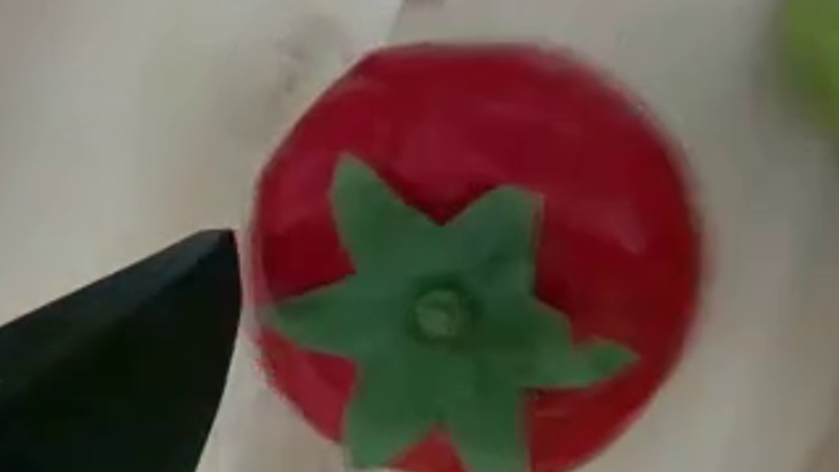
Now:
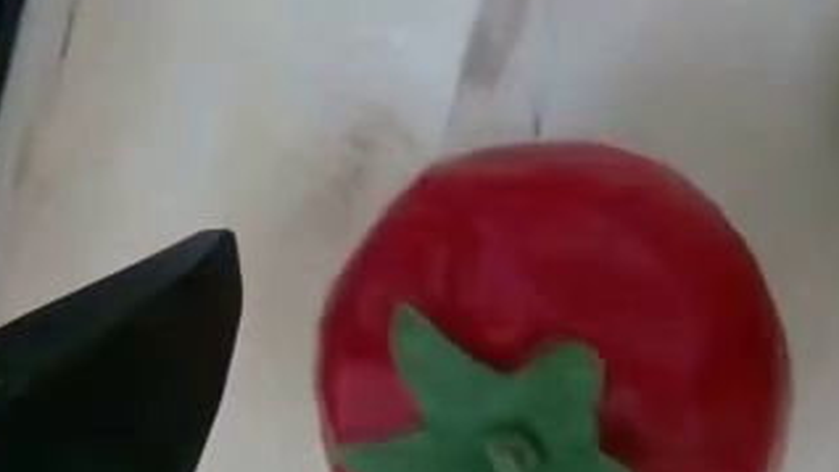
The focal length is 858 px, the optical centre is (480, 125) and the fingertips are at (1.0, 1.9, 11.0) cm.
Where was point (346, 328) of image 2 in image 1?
[285, 190]
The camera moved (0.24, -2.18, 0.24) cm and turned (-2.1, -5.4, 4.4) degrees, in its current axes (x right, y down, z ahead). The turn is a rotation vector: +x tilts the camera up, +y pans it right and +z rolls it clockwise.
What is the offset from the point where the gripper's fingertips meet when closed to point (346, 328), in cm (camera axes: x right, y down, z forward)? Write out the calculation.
In image 1: (285, 190)
Lens distortion: small
Without the rotation = (285, 190) rotated by (2.1, 5.4, -4.4) degrees = (373, 169)
Parallax in y = 169 − 328 = -159 px
Pixels from centre = 169 − 125 = 44 px
Depth = (focal length × move down − pixels from centre × move ahead) / parallax = (858 × (-2.18) − 44 × 0.24) / (-159) = (-1870.44 − 10.56) / (-159) = -1881 / (-159) = 11.8 cm
Right of the camera = (x − centre x) × depth / focal length = (346 − 480) × 11.8 / 858 = -1.8 cm
Down from the camera = (y − centre y) × depth / focal length = (328 − 125) × 11.8 / 858 = 2.8 cm
From the fingertips = (right, down, depth) − fingertips = (-1.8, 2.8, 11.8) − (1.0, 1.9, 11.0) = (-2.8, 0.9, 0.8) cm
Is that point where the fingertips would close? maybe
